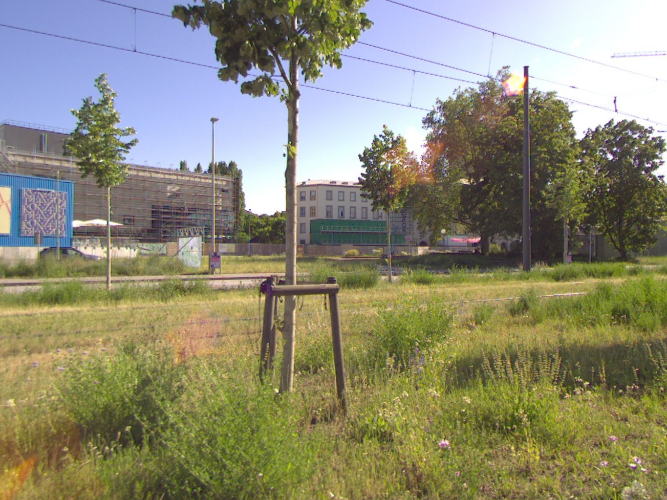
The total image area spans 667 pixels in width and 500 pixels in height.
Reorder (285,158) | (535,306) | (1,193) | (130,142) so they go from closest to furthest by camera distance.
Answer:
(285,158) < (535,306) < (130,142) < (1,193)

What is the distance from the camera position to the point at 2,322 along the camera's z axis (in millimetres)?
8578

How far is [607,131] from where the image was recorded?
59.4m

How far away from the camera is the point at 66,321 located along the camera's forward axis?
8.73 metres

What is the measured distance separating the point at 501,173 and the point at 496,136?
8.98m

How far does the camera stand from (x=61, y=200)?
2046 inches

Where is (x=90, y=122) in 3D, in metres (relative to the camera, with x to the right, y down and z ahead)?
(-7.08, -3.57, 14.52)

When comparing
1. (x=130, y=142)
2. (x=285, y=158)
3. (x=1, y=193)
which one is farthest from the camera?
(x=1, y=193)

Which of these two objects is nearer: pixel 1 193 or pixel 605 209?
pixel 1 193

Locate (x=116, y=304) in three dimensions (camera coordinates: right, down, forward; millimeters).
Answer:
(-4922, 1186, 11419)

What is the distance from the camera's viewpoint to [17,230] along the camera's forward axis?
48534 millimetres

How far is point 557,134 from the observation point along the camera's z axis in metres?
44.9

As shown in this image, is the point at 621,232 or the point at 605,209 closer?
the point at 621,232

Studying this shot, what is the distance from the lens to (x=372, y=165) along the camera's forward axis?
20.3 m

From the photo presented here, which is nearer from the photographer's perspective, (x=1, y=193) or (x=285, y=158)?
(x=285, y=158)

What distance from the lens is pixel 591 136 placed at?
5002cm

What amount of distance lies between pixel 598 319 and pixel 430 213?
189 ft

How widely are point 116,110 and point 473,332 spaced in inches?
448

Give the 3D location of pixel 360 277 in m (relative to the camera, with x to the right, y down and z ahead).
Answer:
(0.88, 0.85, 16.32)

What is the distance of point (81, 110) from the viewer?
45.7 feet

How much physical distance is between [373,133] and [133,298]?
1195cm

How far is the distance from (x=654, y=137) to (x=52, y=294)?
204 ft

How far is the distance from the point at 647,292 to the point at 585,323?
2383mm
